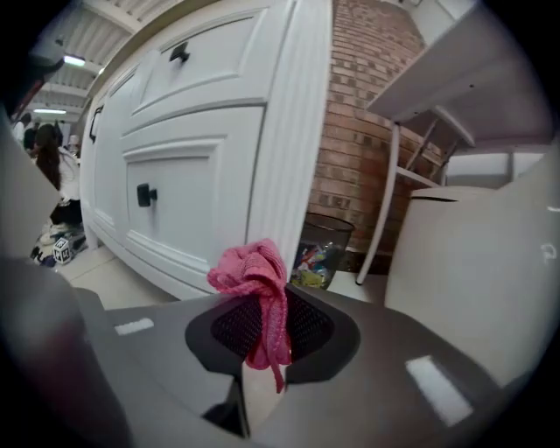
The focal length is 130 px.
Question: I want to know how far the point at [326, 320] is from the camera. [m]
Answer: roughly 0.058 metres

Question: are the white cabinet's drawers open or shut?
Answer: The drawers that can be seen are shut.

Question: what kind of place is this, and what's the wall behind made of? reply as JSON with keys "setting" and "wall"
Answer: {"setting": "indoors", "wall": "brick"}

Question: am i right that the point at [324, 263] is further from camera than the point at [304, 332]
(yes/no)
Answer: yes

Question: Given 0.14 metres, is the cloth at [257, 293] nearer the camera than that? (yes/no)
Answer: yes

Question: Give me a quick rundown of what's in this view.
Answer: A gripper is holding a crumpled pink cloth in front of a white cabinet with dark knobs. Behind it are a dark mesh bin with colourful stuff inside, a brick wall and a light-coloured table or stand on the right. People and some clutter on the floor are visible at the far left.

